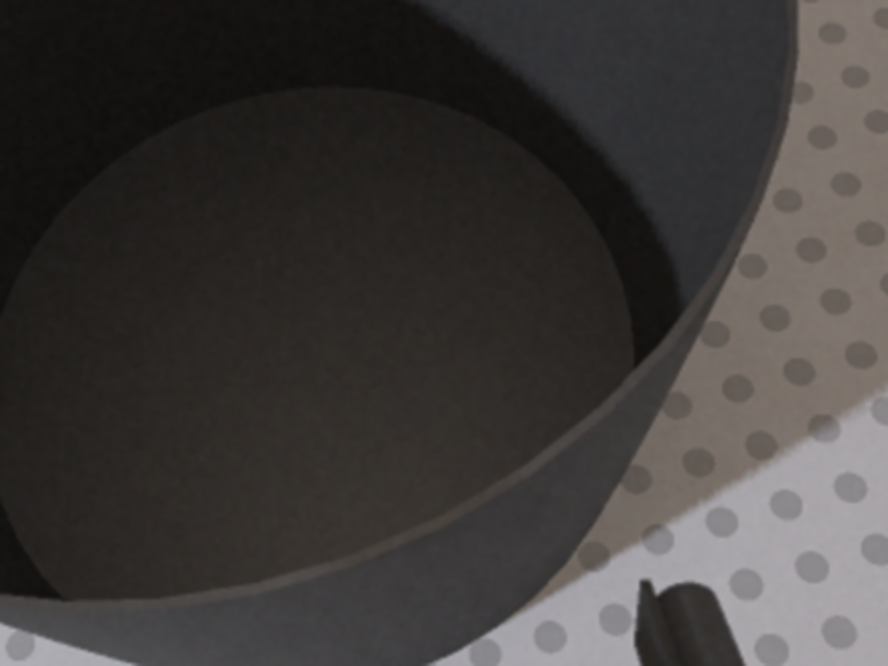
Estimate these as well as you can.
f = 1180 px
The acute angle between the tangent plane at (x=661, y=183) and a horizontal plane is 85°.
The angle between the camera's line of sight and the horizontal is 64°.
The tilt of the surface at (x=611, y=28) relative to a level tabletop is 85°.
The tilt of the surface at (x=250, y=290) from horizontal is 0°.
